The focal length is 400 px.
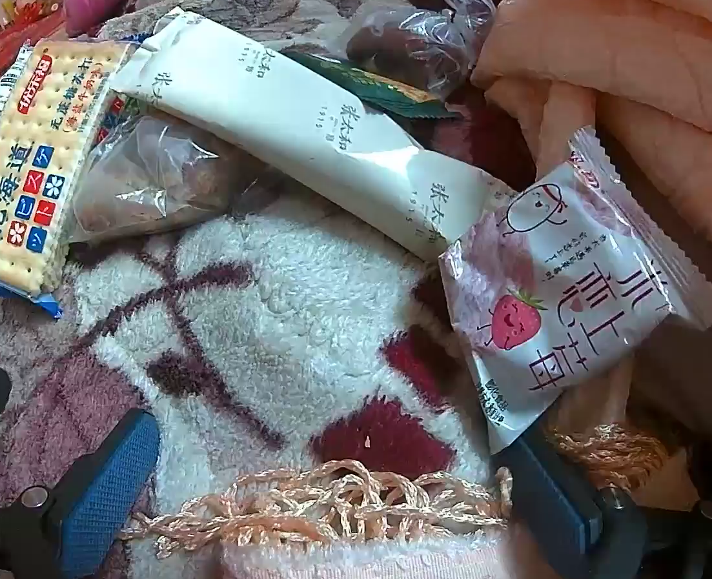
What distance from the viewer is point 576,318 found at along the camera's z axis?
81 mm

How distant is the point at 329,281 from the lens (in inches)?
4.66

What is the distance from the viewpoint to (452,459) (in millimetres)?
91

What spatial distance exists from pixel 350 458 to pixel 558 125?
0.430 feet

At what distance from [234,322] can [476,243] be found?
2.80 inches

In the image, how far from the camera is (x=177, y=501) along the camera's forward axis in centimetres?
8.7

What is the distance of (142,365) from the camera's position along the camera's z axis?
0.107 meters

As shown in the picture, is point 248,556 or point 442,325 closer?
point 248,556

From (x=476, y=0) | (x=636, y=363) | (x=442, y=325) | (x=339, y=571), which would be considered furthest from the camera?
(x=476, y=0)

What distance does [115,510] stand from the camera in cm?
6.9

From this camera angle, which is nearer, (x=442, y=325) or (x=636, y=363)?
(x=636, y=363)

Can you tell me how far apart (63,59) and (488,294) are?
0.182 m

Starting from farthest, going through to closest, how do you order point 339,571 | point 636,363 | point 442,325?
point 442,325
point 636,363
point 339,571

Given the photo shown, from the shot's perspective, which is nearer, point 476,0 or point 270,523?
point 270,523

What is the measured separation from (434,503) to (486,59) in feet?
0.597

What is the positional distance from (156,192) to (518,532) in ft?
0.468

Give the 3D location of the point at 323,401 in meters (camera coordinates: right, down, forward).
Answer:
(-0.008, 0.029, 0.101)

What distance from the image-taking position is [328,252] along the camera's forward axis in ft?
0.407

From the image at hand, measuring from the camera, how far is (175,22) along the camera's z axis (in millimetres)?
118

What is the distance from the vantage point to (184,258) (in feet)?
0.411

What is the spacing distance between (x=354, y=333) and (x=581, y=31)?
14.2 cm

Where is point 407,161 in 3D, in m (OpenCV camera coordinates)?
(0.017, -0.040, 0.121)

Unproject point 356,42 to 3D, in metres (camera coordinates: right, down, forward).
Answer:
(0.003, -0.140, 0.194)
